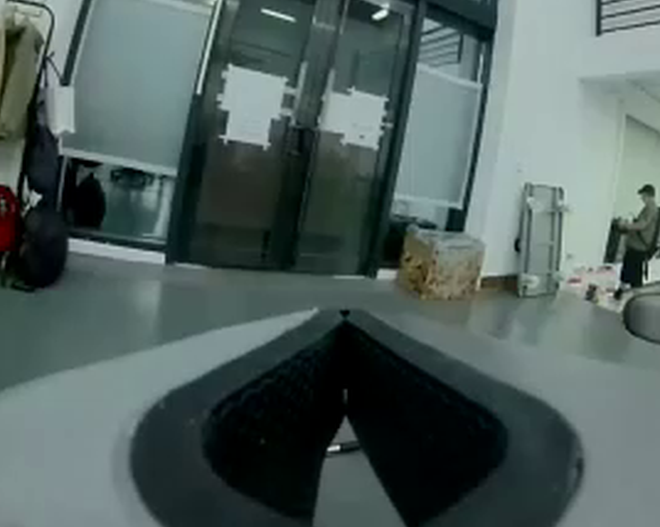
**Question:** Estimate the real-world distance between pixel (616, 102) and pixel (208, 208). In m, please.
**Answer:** 4.9

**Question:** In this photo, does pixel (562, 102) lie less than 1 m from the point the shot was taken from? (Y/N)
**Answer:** N

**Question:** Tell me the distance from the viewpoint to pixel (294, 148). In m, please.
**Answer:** 2.7

